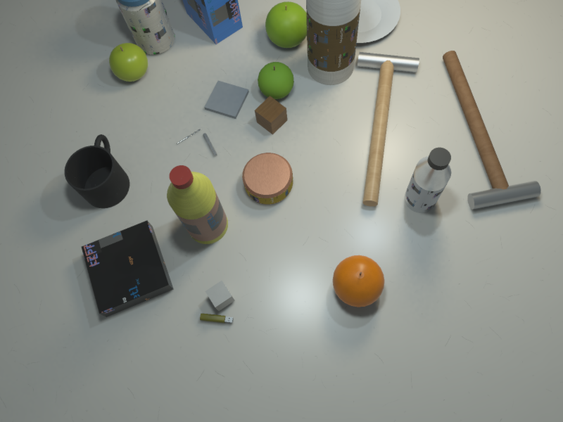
The additional distance from the camera to the hammer at (485, 146), beyond the bottle at (196, 205), is 5 inches.
In terms of distance to the camera, between the surface at (117, 233) and the surface at (189, 188) the larger belongs to the surface at (117, 233).
The straight-line distance between the hammer at (485, 146) and the bottle at (196, 205) is 19 inches.
Of the surface at (345, 38) and the surface at (421, 50), nearest the camera position is the surface at (345, 38).
